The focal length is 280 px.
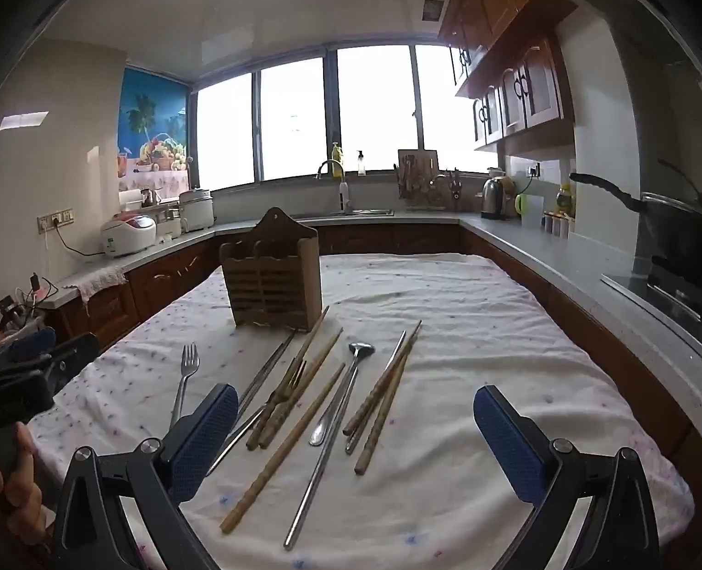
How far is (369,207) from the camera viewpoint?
78.16 inches

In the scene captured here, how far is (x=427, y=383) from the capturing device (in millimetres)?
282

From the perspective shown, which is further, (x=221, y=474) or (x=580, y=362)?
(x=580, y=362)

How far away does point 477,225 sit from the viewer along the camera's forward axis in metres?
1.08

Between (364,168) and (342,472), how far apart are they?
1990 millimetres

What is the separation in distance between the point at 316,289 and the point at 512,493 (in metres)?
0.37

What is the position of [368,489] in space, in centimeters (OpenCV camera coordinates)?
(1.2, 14.3, 16.0)

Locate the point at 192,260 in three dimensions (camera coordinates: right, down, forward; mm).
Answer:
(-869, -143, 1371)

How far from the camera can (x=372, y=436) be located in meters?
0.21

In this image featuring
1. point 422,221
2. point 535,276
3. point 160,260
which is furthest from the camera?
point 422,221

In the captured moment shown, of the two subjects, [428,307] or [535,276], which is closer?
[428,307]

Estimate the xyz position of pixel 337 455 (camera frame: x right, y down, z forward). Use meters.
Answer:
(-0.011, 0.134, 0.194)

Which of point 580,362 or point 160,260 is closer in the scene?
point 580,362

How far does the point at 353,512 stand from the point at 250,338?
11.70 inches

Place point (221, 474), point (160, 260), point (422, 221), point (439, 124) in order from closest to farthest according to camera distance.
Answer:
1. point (221, 474)
2. point (160, 260)
3. point (422, 221)
4. point (439, 124)

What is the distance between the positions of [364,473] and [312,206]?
6.615 feet

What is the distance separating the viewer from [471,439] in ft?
0.63

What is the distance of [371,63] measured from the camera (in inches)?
69.80

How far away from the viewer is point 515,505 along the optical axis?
0.12 metres

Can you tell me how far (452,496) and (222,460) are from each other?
18.0 cm

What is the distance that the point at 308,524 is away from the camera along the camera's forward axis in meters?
0.13

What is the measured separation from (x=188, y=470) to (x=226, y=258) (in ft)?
1.29

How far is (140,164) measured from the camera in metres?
1.50
